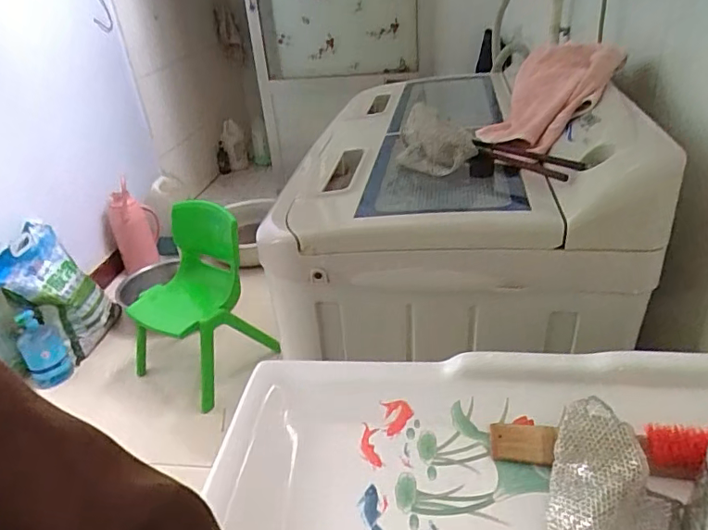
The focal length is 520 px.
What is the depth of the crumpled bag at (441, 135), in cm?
65.1
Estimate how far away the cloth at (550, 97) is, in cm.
70.0
